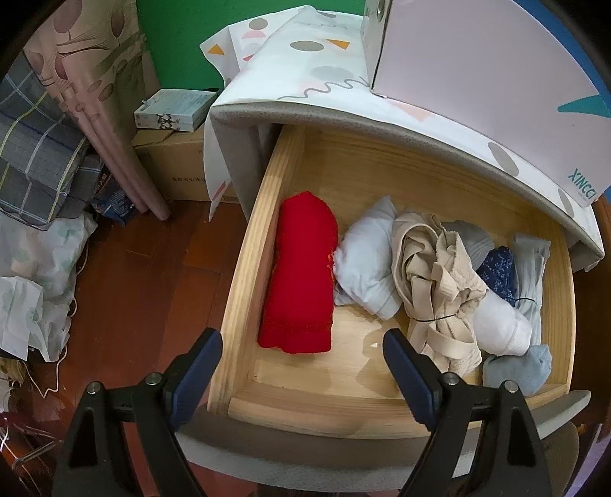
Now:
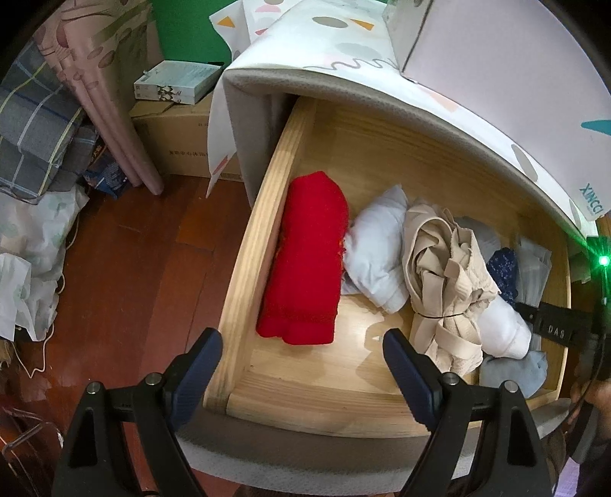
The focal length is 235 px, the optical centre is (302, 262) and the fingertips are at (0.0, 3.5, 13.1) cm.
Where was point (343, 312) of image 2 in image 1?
[340, 322]
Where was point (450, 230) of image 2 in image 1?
[436, 235]
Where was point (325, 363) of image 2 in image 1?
[325, 372]
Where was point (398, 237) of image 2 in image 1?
[386, 247]
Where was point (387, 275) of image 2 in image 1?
[377, 283]
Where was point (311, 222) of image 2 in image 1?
[300, 239]
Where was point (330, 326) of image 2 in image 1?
[327, 334]
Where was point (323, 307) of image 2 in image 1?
[318, 316]
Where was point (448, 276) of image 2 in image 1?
[435, 280]
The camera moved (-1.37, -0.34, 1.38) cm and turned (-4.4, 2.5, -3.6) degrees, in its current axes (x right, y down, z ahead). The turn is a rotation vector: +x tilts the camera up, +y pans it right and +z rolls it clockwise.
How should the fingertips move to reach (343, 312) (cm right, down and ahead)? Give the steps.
Same point in image 1: (340, 322)
Lens distortion: small
With the camera's turn undone = (340, 322) rotated by (4.4, -2.5, 3.6) degrees = (326, 305)
Disparity in x = 326 - 343 = -17 px
Pixels from centre = 326 - 302 = 24 px
Depth = (focal length * move right - pixels from centre * move ahead) / disparity = (235 * (-1.37) - 24 * 1.38) / (-17) = (-321.95 - 33.12) / (-17) = -355.07 / (-17) = 20.9 cm
Right of the camera: about 3.8 cm
Down from the camera: about 4.6 cm
From the fingertips = (right, down, depth) - fingertips = (3.8, 4.6, 20.9) - (0.0, 3.5, 13.1) = (3.8, 1.1, 7.8) cm
Is that point where the fingertips would close? no
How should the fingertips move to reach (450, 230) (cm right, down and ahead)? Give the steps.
Same point in image 1: (436, 235)
Lens distortion: too large to triangulate
Depth by eye: about 15.8 cm
Right of the camera: about 11.7 cm
Down from the camera: about -2.6 cm
From the fingertips = (right, down, depth) - fingertips = (11.7, -2.6, 15.8) - (0.0, 3.5, 13.1) = (11.7, -6.1, 2.7) cm
Is that point where the fingertips would close? no
